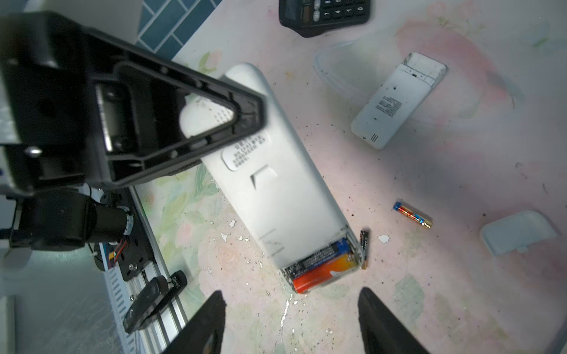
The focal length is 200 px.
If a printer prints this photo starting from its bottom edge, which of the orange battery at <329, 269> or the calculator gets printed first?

the orange battery

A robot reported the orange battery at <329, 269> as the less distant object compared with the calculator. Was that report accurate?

yes

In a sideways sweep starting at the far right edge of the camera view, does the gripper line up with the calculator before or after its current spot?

before

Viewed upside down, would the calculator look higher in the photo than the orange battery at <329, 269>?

no

